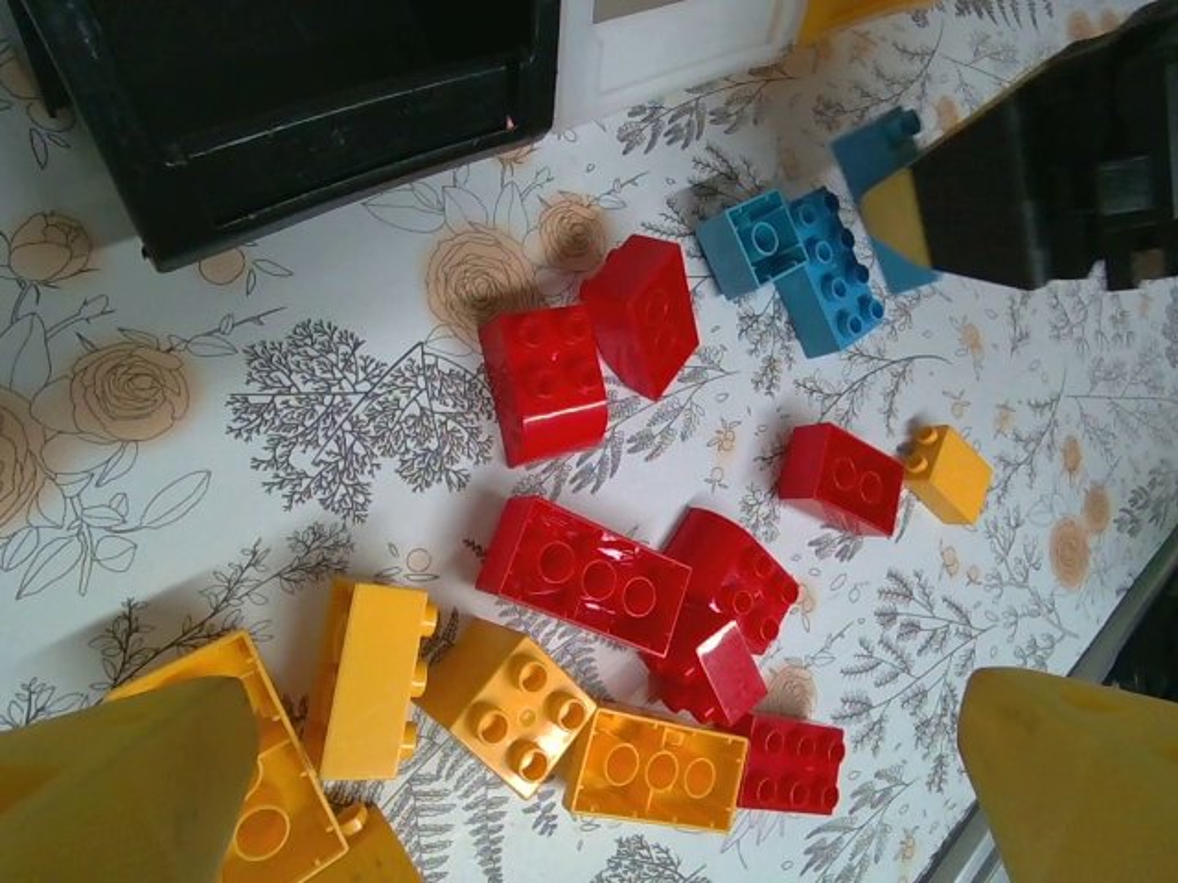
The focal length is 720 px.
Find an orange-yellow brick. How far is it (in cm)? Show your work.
Location: (358, 734)
Edge pixels: (352, 779), (385, 585)
Span in pixels = √((385 − 352)² + (779 − 585)²) = 197 px
Physical span ≈ 4.8 cm
Depth = focal length × physical span / span in pixels = 720 × 4.8 / 197 = 17.5 cm
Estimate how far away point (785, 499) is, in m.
0.287
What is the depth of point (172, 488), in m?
0.189
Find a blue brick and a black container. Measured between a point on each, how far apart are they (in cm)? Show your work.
Blue brick: at (829, 298), depth ≈ 28.9 cm
Black container: at (197, 74), depth ≈ 19.8 cm
Gap in the image plane ≈ 21.0 cm
Depth gap = 28.9 − 19.8 = 9.1 cm
Total distance = √(gap in the image plane² + depth gap²) = √(21.0² + 9.1²) = 22.9 cm
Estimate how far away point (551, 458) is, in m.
0.245
